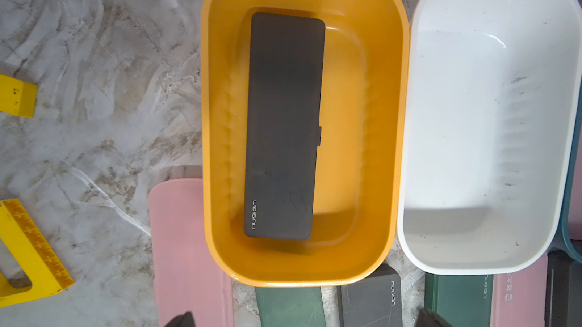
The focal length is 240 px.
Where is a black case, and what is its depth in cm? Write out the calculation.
Pixel: (287, 42)
Edges: (247, 124), (319, 127)
Size in the image = √((319 - 247)² + (127 - 124)²) = 72 px
Physical size ≈ 6.7 cm
Distance = focal length × physical size / size in the image = 240 × 6.7 / 72 = 22.3 cm
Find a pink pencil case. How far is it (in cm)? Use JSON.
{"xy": [192, 286], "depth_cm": 25.8}
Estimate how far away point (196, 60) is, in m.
0.243
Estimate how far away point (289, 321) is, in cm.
26.1
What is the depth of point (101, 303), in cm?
26.1
